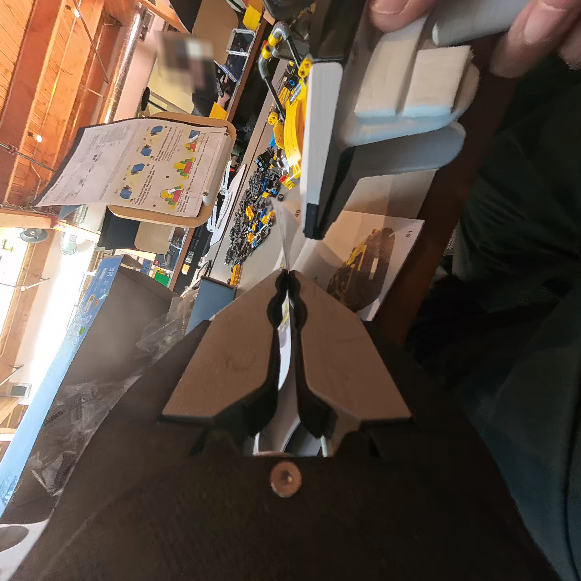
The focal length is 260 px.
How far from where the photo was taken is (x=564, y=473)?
0.138 meters

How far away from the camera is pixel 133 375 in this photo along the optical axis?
0.408 m

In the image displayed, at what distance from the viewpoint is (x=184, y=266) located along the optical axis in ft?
6.226

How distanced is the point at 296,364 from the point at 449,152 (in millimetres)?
116

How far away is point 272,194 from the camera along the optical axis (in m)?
0.397

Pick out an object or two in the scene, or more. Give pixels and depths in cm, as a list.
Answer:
- wooden board (222, 162): 63.6 cm
- partly built yellow model (293, 130): 24.6 cm

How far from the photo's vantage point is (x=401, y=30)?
98 mm

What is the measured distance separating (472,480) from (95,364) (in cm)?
42.7

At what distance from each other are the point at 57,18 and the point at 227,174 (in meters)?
6.024

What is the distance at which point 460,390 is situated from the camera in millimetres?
213

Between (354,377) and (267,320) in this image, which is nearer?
(354,377)

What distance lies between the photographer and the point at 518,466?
159 millimetres

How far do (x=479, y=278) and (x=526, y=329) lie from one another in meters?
0.241

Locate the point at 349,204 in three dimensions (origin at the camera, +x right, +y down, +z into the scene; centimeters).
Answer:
(4.7, -6.9, 21.1)

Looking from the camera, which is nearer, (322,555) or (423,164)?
(322,555)

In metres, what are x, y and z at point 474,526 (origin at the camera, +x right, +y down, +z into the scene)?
(0.031, 0.040, 0.043)

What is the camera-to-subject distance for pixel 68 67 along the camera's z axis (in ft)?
16.492

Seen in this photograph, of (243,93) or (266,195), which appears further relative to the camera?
(243,93)
